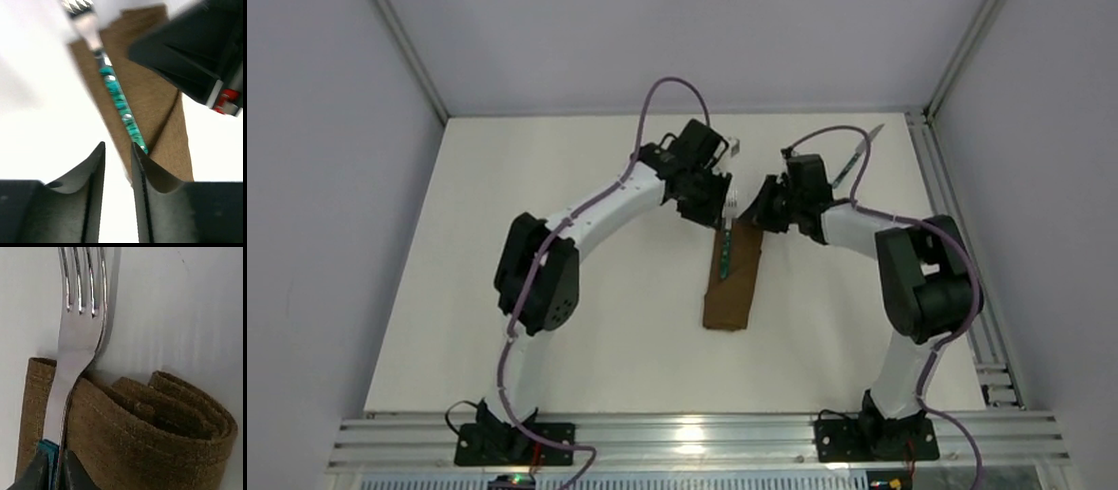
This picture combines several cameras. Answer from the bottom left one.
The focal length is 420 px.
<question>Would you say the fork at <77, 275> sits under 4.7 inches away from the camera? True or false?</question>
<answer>False</answer>
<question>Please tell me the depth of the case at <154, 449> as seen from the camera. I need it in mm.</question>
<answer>135</answer>
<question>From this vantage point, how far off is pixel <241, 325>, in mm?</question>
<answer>148</answer>
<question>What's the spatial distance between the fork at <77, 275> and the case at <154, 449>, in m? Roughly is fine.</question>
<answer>0.08</answer>
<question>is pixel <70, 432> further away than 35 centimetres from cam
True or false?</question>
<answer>False</answer>
